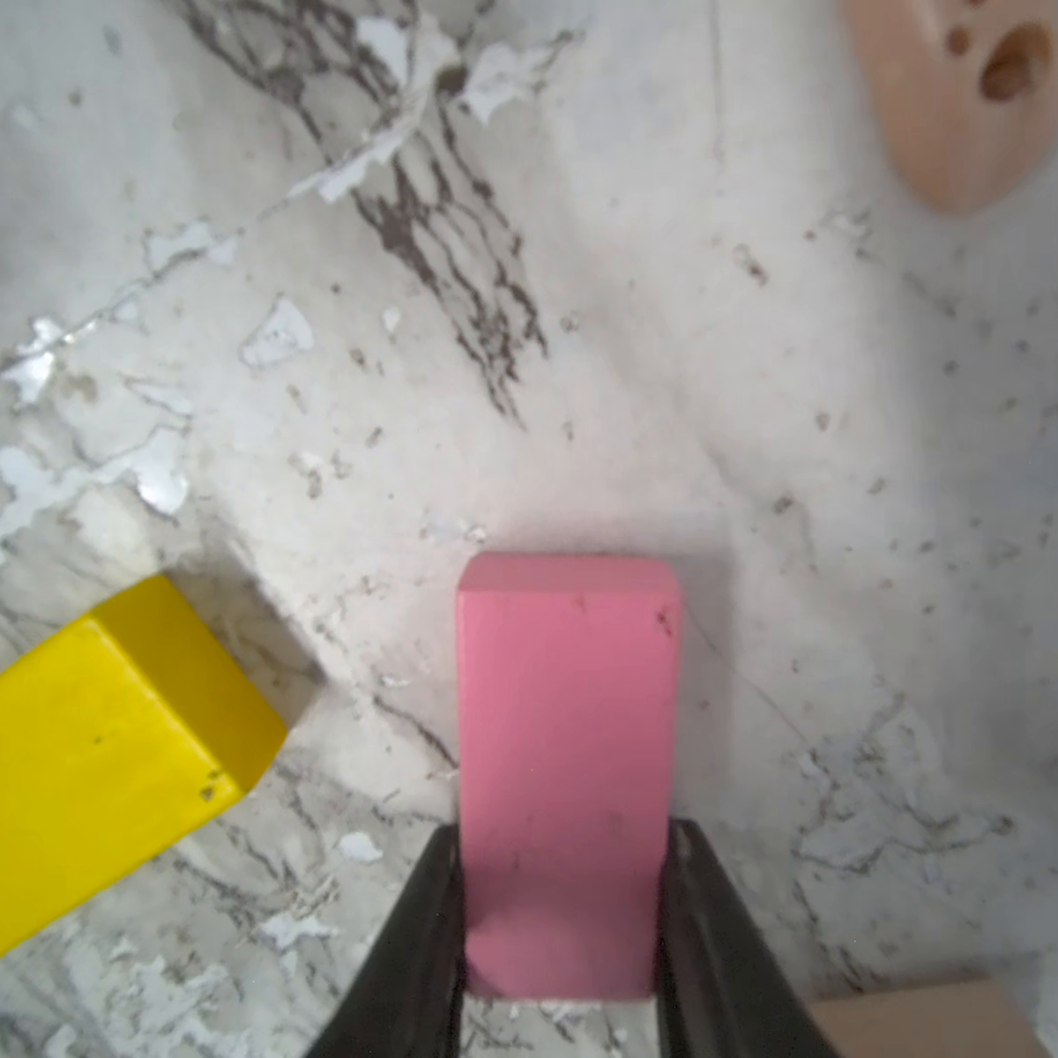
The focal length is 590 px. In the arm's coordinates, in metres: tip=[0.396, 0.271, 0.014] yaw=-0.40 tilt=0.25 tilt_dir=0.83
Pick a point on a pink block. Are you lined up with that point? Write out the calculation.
Pink block: at (570, 733)
Going straight down, the gripper lands at: (553, 864)
Error right in the image ≈ 0.001 m
Error up in the image ≈ 0.028 m
Image right, in the arm's axes = (cos(yaw), sin(yaw)) = (cos(-0.40), sin(-0.40)) = (0.921, -0.389)
Image up, in the arm's axes = (-sin(yaw), cos(yaw)) = (0.389, 0.921)
Move = error right × image right + error up × image up = 0.001 × (0.921, -0.389) + 0.028 × (0.389, 0.921) = (0.012, 0.025) m
Goal = tip + move = (0.396, 0.271) + (0.012, 0.025) = (0.408, 0.296) m
Length of the move = √(0.012² + 0.025²) = 0.028 m
Lined up (within 0.02 m)? 0.028 ≥ 0.02, so no
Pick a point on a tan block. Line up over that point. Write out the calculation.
Tan block: at (917, 1021)
Going straight down, the gripper lands at: (553, 864)
Error right in the image ≈ 0.065 m
Error up in the image ≈ -0.032 m
Image right, in the arm's axes = (cos(yaw), sin(yaw)) = (cos(-0.40), sin(-0.40)) = (0.921, -0.389)
Image up, in the arm's axes = (-sin(yaw), cos(yaw)) = (0.389, 0.921)
Move = error right × image right + error up × image up = 0.065 × (0.921, -0.389) + (-0.032) × (0.389, 0.921) = (0.047, -0.055) m
Goal = tip + move = (0.396, 0.271) + (0.047, -0.055) = (0.443, 0.216) m
Length of the move = √(0.047² + (-0.055)²) = 0.072 m
Lined up before the move (within 0.02 m)? 0.072 ≥ 0.02, so no
